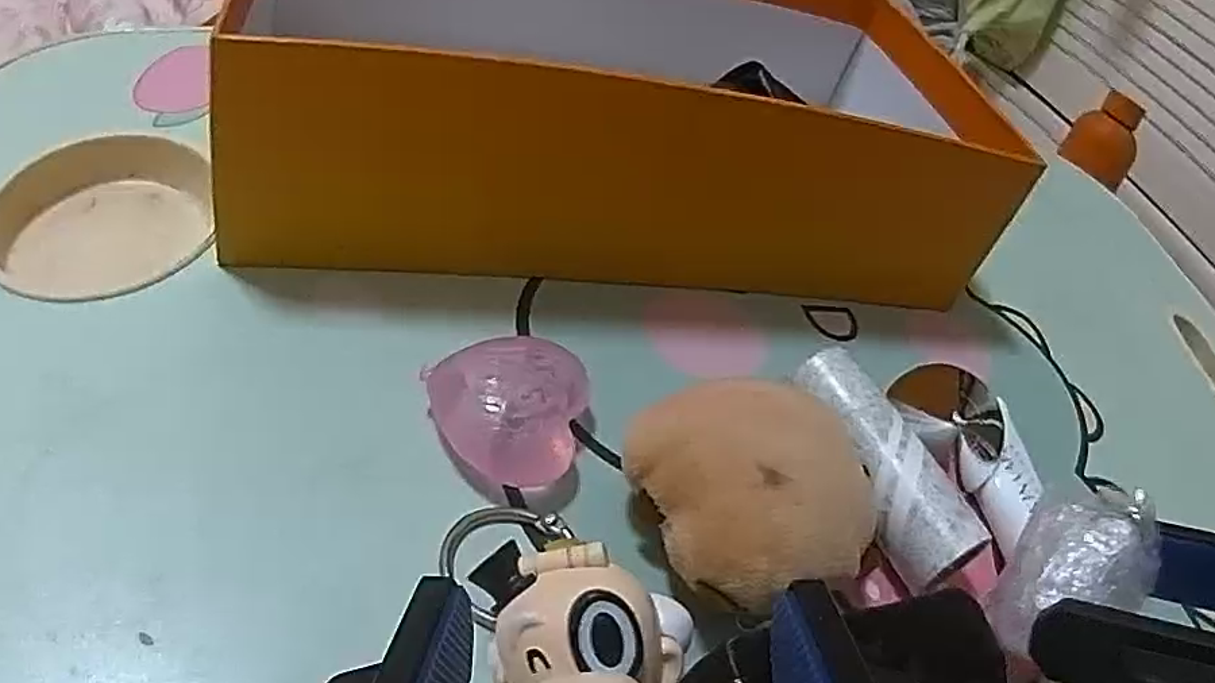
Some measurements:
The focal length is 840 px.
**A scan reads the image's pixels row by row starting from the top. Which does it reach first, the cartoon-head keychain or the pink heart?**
the pink heart

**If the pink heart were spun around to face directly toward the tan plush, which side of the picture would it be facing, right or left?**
right

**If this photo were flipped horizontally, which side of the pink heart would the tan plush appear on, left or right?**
left

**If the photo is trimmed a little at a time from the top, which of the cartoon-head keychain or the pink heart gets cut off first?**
the pink heart

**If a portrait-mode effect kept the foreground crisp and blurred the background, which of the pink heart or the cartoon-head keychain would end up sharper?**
the cartoon-head keychain

